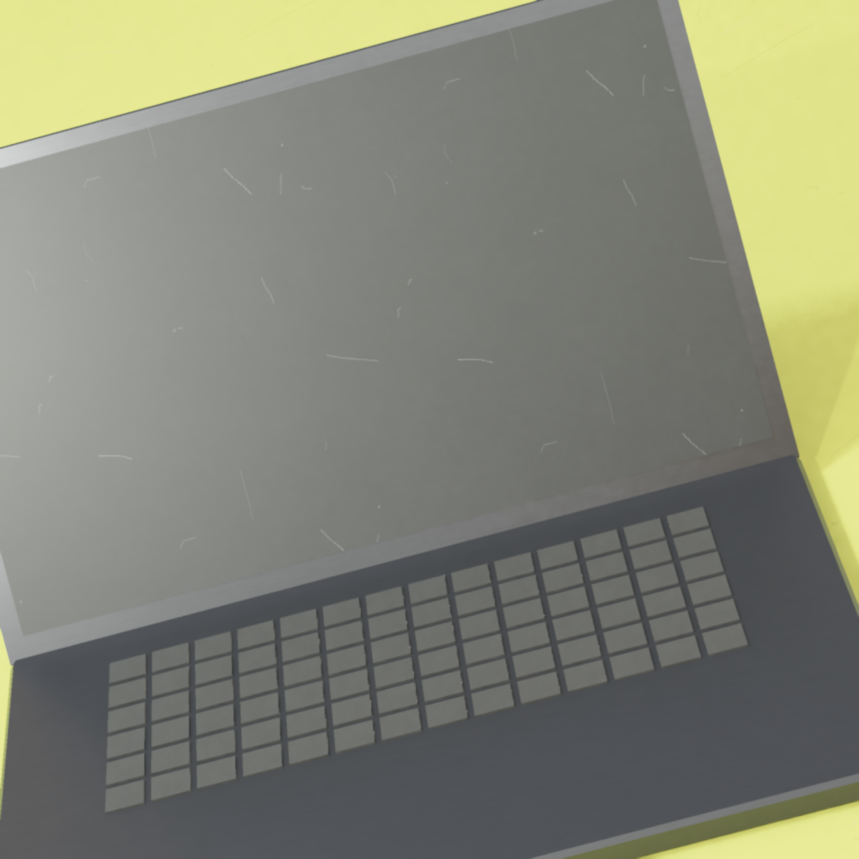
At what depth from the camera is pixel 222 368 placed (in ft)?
4.25

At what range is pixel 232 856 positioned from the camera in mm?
1134

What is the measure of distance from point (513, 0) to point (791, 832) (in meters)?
0.90

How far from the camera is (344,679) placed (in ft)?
4.00

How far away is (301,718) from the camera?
1203 mm

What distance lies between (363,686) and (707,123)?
288mm

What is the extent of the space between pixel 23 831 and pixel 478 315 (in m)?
0.30

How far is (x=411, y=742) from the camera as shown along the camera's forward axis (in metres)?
1.17

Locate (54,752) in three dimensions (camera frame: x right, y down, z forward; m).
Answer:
(-0.155, 0.133, 1.230)

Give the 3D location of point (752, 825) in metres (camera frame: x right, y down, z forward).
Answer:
(0.118, 0.145, 1.084)

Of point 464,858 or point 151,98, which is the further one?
point 151,98

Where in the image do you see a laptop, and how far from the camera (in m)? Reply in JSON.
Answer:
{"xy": [407, 468], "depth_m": 1.292}

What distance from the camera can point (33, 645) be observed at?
1.30m

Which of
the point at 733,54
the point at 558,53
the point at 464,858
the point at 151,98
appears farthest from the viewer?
the point at 151,98

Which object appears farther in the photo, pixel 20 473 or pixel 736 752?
pixel 20 473

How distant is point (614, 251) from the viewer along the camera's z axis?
4.218 ft

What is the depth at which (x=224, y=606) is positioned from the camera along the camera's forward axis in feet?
4.26

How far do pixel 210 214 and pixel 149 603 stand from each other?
0.564ft
